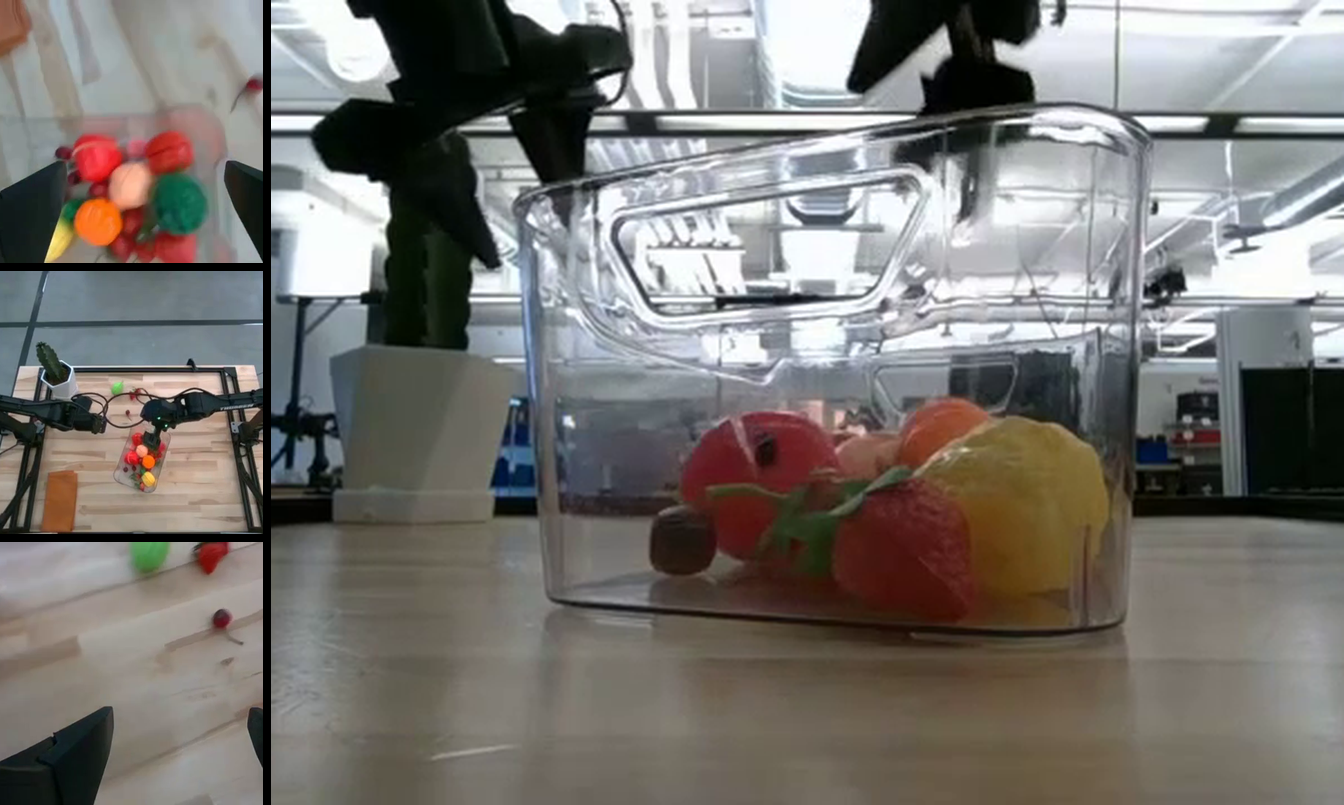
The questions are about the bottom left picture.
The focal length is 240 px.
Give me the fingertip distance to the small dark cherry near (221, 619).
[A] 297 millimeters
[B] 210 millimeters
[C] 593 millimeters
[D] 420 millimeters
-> B
